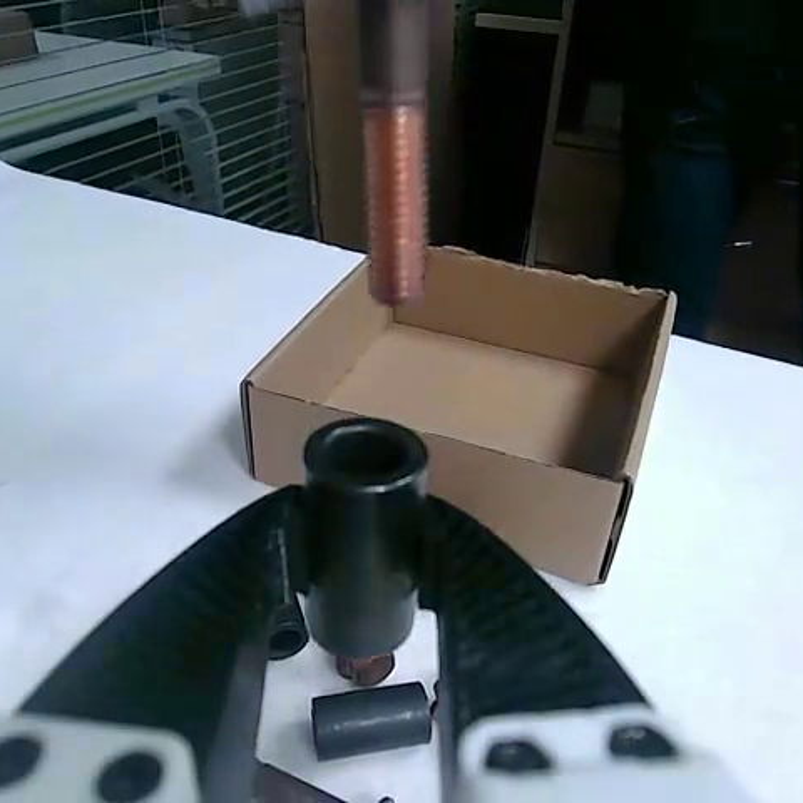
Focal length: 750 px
When the cardboard box at (526, 372) is the comparison point, does the copper bolt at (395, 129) sit closer to the camera or farther from it?
closer
Which way along the image's horizontal axis does the copper bolt need to go to meet the cardboard box at (526, 372)? Reply with left or right.
right
Toward the copper bolt in the image: is the cardboard box at (526, 372) moved up or down?
up
